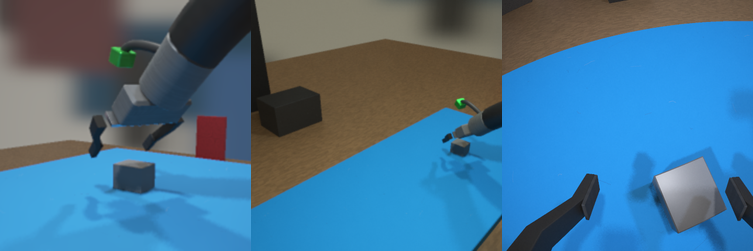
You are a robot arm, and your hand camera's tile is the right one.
- the block at pixel (688, 194) camera range: 14.3 centimeters
- direct distance the surface at (599, 52)–the block at pixel (688, 194): 24.8 centimeters
- the surface at (732, 82) depth (from camera): 23.9 centimeters
- dist the surface at (583, 104) to the surface at (689, 18): 170.0 centimeters
- camera depth of the surface at (583, 104): 24.1 centimeters
- foreground pick, the surface at (555, 190) vs the surface at (690, 80): the surface at (555, 190)
- viewer distance to the surface at (734, 7): 158.9 centimeters
